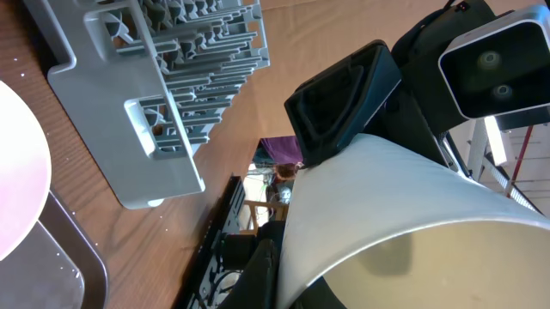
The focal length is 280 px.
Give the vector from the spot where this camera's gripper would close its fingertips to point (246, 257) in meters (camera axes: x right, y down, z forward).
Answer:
(-0.051, 0.138, 0.375)

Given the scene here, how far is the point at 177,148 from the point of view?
27.1cm

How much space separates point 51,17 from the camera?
0.690 ft

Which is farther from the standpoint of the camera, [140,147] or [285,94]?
[285,94]

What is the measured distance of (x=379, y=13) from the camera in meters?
0.795

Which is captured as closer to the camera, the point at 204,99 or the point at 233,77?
the point at 204,99

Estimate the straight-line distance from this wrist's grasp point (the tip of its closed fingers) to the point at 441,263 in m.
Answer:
0.061

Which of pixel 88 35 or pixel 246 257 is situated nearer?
pixel 88 35

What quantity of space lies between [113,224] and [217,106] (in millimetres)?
242

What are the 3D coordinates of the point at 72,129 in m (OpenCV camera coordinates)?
(-0.191, -0.024, 0.257)

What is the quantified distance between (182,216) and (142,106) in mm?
232

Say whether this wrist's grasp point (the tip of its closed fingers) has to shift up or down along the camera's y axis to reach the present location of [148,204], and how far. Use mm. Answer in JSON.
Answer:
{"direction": "down", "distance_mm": 22}

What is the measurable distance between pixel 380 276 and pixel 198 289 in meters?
0.400

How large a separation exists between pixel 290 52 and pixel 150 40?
700 mm

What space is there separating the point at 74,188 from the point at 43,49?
123mm

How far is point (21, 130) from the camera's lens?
0.173 metres

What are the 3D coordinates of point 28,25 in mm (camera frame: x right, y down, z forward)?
(-201, -105, 224)

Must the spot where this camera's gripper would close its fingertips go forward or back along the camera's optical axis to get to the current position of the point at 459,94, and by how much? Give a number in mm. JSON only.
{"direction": "forward", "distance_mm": 55}

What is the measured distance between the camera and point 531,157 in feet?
8.514

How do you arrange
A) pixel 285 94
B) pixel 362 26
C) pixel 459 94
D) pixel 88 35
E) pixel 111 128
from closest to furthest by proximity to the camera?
pixel 459 94 < pixel 88 35 < pixel 111 128 < pixel 362 26 < pixel 285 94

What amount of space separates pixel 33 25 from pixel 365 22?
2.601ft

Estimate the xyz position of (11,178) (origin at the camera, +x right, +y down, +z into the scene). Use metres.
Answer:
(-0.168, 0.015, 0.175)

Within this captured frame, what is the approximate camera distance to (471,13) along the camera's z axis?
183mm

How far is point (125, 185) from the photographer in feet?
0.963

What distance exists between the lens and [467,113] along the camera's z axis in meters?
0.153

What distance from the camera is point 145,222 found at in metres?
0.350

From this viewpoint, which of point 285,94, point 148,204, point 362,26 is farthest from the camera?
point 285,94
